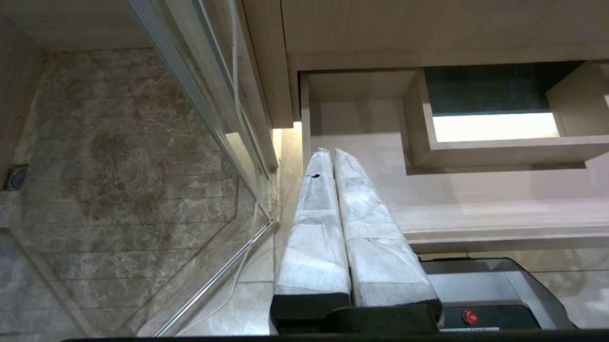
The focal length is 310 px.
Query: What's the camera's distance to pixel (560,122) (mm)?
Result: Around 769 mm.
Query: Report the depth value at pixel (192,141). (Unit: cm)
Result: Around 103.7 cm.
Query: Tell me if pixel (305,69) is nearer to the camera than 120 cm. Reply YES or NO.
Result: YES.
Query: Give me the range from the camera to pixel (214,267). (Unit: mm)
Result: Around 893 mm.
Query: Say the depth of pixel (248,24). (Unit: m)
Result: Around 0.517 m.
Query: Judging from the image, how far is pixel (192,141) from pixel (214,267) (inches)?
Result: Around 16.7 in.
